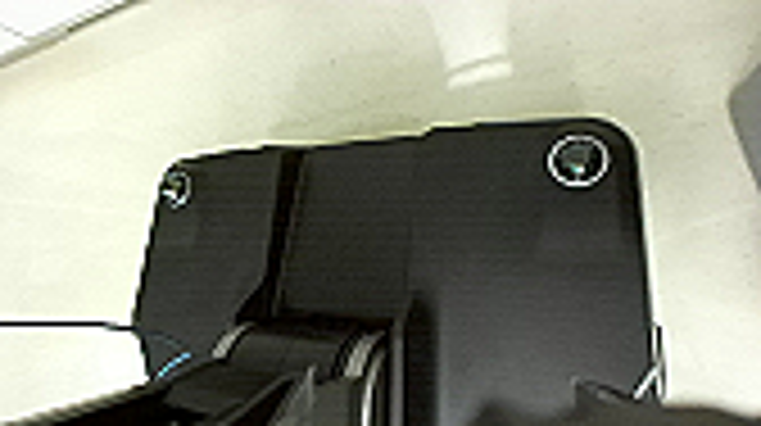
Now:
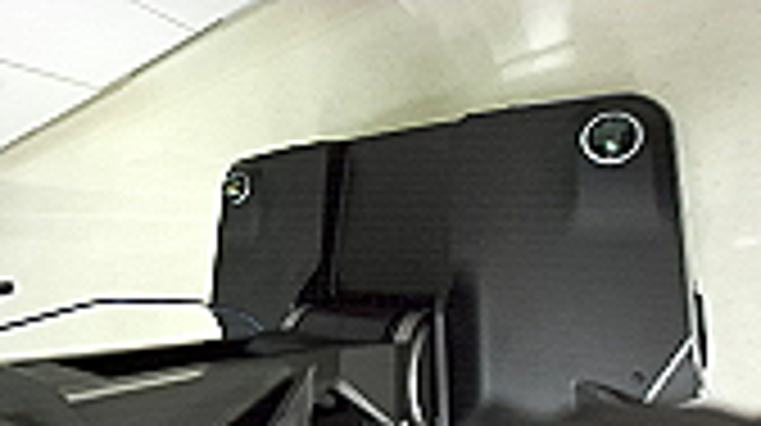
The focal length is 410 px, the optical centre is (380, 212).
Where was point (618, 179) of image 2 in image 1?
[585, 201]
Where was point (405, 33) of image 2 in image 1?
[368, 48]
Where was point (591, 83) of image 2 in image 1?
[548, 112]
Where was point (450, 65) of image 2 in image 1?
[412, 83]
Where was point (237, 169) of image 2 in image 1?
[178, 169]
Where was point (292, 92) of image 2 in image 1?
[244, 97]
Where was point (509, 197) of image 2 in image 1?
[474, 215]
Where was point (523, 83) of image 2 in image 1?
[483, 107]
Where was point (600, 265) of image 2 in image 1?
[564, 289]
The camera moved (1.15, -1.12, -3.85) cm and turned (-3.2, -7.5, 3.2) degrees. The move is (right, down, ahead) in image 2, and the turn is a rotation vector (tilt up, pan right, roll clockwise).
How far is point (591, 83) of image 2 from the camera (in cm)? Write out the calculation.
Same point in image 1: (548, 112)
Lens distortion: small
Corrected for the turn = (548, 112) rotated by (3.2, 7.5, -3.2) degrees = (611, 68)
Parallax in x = 611 − 591 = 20 px
Pixels from centre = 611 − 380 = 231 px
Depth = (focal length × move right − pixels from centre × move ahead) / parallax = (410 × 1.15 − 231 × (-3.85)) / 20 = (471.5 − (-889.35)) / 20 = 1360.85 / 20 = 68.0 cm
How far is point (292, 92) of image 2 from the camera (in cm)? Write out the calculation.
Same point in image 1: (244, 97)
Lens distortion: small
Corrected for the turn = (244, 97) rotated by (3.2, 7.5, -3.2) degrees = (293, 83)
Parallax in y = 83 − 92 = -9 px, too small to triangulate
Depth by eye ≈ 98.4 cm
